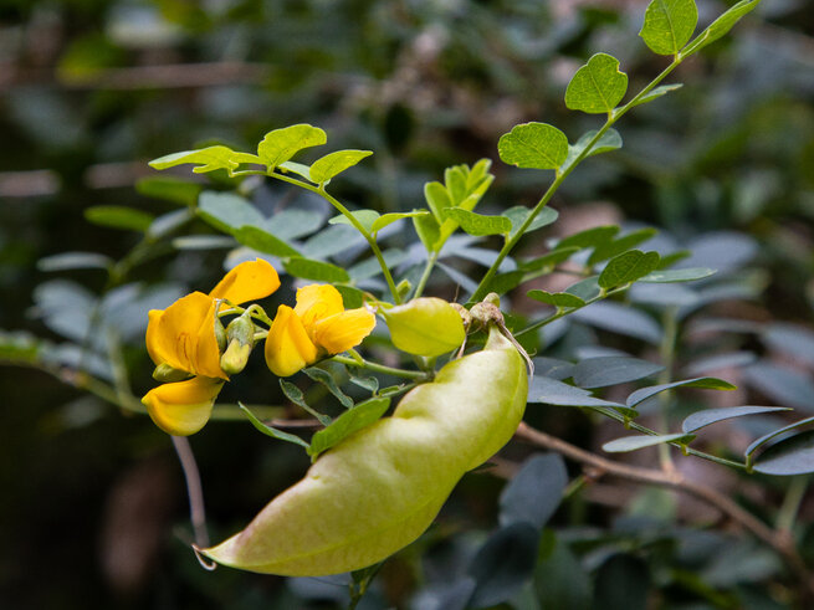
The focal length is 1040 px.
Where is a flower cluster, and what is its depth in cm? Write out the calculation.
Position in the image: (231, 345)
Opposite edges: (142, 398), (363, 308)
Size in the image = sqrt((363 - 142)^2 + (398 - 308)^2) = 239 px
Physical size: about 3.5 cm
Depth = focal length * physical size / size in the image = 1040 * 3.5 / 239 = 15.2 cm
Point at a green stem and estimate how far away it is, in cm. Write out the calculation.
Position in the image: (564, 175)
Opposite edges: (470, 300), (676, 56)
Size in the image = sqrt((676 - 470)^2 + (300 - 56)^2) = 319 px
Physical size: about 5.1 cm
Depth = focal length * physical size / size in the image = 1040 * 5.1 / 319 = 16.6 cm
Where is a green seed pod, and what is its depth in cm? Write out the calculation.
Position in the image: (389, 472)
Opposite edges: (247, 569), (523, 370)
Size in the image = sqrt((523 - 247)^2 + (569 - 370)^2) = 340 px
Physical size: about 4.7 cm
Depth = focal length * physical size / size in the image = 1040 * 4.7 / 340 = 14.4 cm
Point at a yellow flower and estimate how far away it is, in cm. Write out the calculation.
Position in the image: (196, 347)
Opposite edges: (158, 425), (245, 261)
Size in the image = sqrt((245 - 158)^2 + (425 - 261)^2) = 186 px
Physical size: about 2.7 cm
Depth = focal length * physical size / size in the image = 1040 * 2.7 / 186 = 15.1 cm
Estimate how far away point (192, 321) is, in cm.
15.3
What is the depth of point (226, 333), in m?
0.15
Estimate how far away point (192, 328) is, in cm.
15.3
